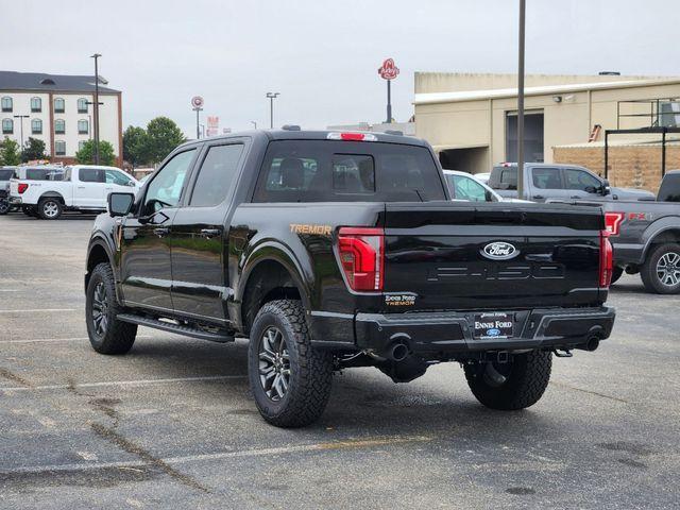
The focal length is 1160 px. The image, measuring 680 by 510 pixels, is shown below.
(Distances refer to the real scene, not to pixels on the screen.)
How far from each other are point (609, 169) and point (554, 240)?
36.0 metres

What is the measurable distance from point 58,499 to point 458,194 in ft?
54.3

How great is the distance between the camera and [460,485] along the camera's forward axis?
588cm

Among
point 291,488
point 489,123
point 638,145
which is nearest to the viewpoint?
point 291,488

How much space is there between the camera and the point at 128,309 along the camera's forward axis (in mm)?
9922

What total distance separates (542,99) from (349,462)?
45.2 metres

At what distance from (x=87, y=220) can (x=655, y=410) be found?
35036mm

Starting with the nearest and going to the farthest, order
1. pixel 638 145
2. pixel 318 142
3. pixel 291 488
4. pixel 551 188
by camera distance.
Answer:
1. pixel 291 488
2. pixel 318 142
3. pixel 551 188
4. pixel 638 145

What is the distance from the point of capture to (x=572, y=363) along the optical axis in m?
10.1

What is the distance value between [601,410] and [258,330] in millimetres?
2462

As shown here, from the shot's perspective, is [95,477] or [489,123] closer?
[95,477]

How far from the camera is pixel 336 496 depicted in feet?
18.5

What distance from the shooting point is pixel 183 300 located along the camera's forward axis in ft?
28.5

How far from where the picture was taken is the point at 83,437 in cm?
685

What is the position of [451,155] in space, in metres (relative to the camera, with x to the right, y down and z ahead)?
(5.30, -4.74, 55.19)

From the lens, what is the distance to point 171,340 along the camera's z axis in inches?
446

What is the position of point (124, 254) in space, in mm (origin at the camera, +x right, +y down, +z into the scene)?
(-1812, -4, 9734)

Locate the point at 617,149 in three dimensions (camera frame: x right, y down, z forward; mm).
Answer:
(9975, -3796, 41500)

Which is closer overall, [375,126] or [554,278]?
[554,278]

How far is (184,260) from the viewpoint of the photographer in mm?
8664

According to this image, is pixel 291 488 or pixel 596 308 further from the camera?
pixel 596 308

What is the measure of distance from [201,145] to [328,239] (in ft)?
8.65

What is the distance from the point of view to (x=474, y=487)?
19.1 ft
